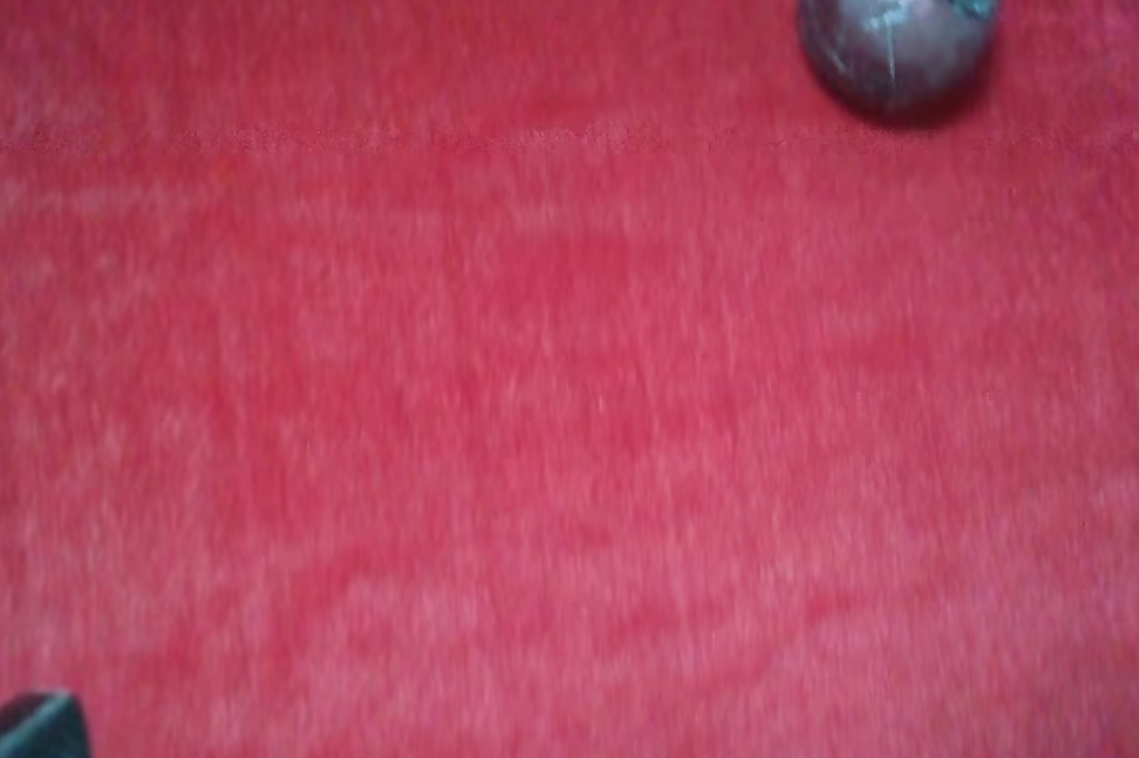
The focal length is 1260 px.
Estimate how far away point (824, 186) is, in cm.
41.5
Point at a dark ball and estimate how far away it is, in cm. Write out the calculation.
Pixel: (895, 28)
Edges: (801, 36), (993, 36)
Size in the image = 993 − 801 = 192 px
True size ≈ 5.7 cm
Depth = focal length × true size / size in the image = 1260 × 5.7 / 192 = 37.4 cm
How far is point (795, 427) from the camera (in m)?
0.406
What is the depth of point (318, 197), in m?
0.397
